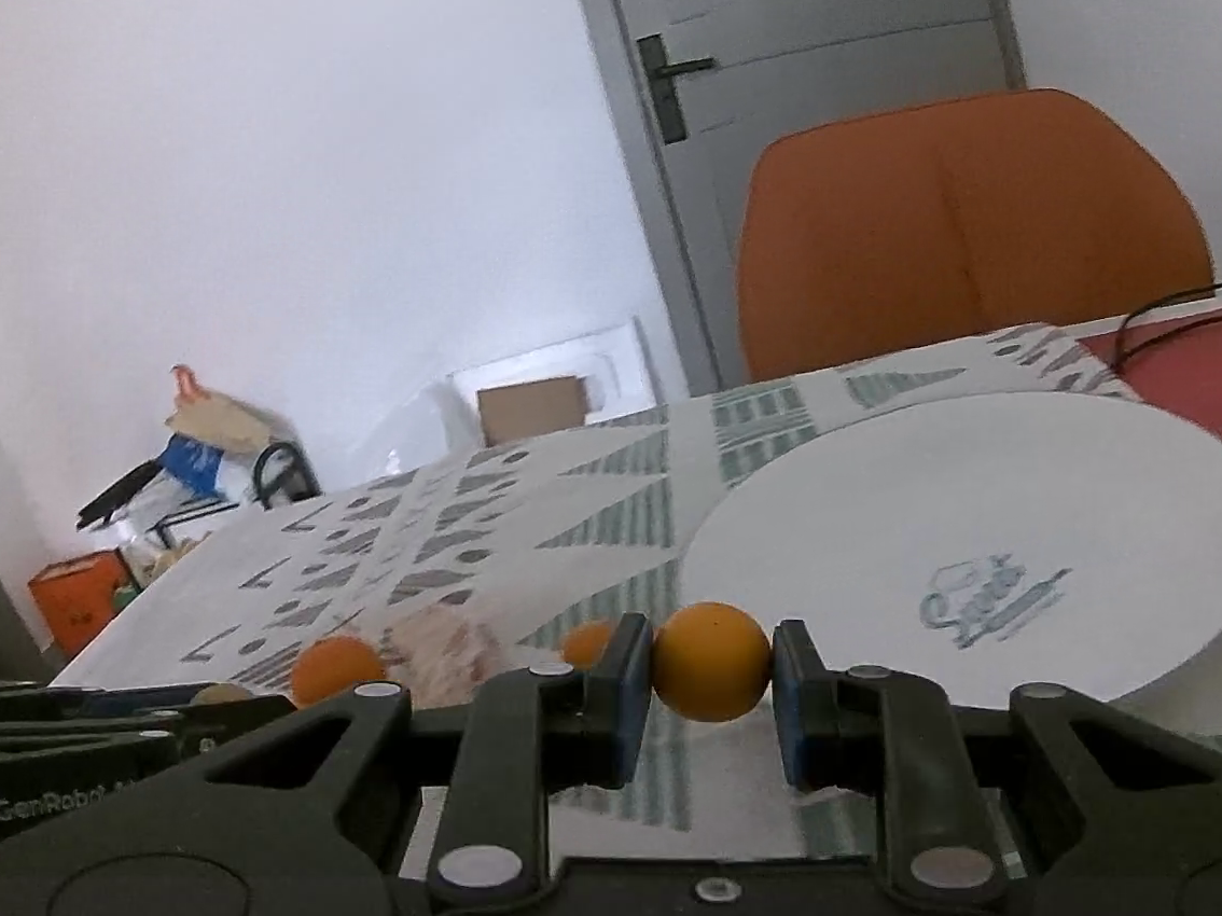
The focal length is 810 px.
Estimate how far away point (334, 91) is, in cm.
157.7
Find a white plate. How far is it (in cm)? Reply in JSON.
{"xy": [991, 545], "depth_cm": 30.4}
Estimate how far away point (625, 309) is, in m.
1.775
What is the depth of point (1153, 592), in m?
0.239
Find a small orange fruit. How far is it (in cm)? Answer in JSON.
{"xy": [709, 652], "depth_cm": 12.0}
